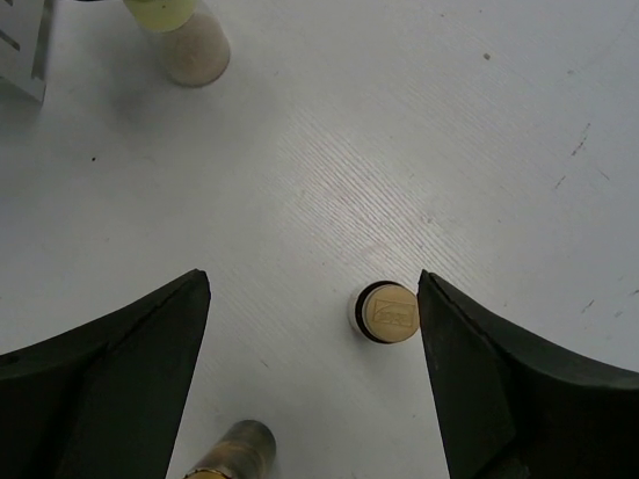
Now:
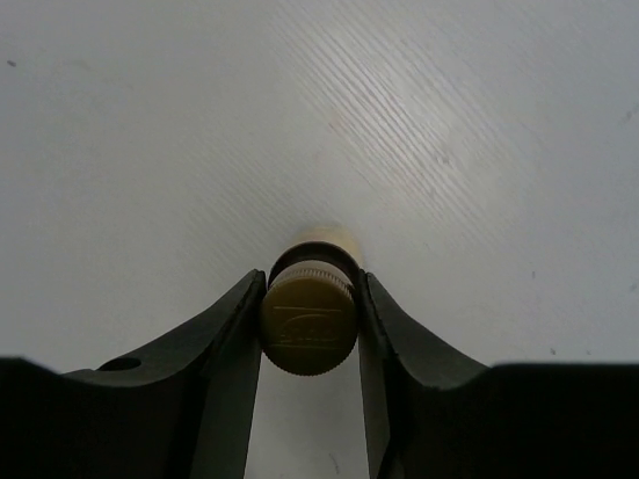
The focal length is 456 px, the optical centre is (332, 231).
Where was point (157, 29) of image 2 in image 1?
[208, 132]
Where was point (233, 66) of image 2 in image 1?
[266, 157]
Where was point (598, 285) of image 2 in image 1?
[557, 311]
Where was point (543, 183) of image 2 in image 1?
[504, 235]
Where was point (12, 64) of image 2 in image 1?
[94, 159]
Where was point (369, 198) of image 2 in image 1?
[373, 251]
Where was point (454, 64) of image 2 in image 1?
[430, 152]
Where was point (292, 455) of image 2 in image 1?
[318, 478]
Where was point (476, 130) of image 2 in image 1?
[450, 197]
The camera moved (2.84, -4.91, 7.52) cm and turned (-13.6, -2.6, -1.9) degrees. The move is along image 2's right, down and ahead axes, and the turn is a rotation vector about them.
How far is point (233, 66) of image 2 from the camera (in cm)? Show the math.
In image 1: (266, 157)
Lens distortion: small
Corrected for the turn = (266, 157) rotated by (13.6, 2.6, 1.9) degrees = (288, 38)
Disparity in x = 288 - 233 = 55 px
Pixels from centre = 288 - 332 = -44 px
Depth = (focal length * move right - pixels from centre * move ahead) / disparity = (456 * 2.84 - (-44) * 7.52) / 55 = (1295.04 - (-330.88)) / 55 = 1625.92 / 55 = 29.6 cm
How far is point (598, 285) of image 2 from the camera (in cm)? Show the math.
In image 1: (557, 311)
Lens distortion: small
Corrected for the turn = (557, 311) rotated by (13.6, 2.6, 1.9) degrees = (579, 210)
Disparity in y = 210 - 285 = -75 px
Pixels from centre = 210 - 231 = -21 px
Depth = (focal length * move down - pixels from centre * move ahead) / disparity = (456 * (-4.91) - (-21) * 7.52) / (-75) = (-2238.96 - (-157.92)) / (-75) = -2081.04 / (-75) = 27.7 cm
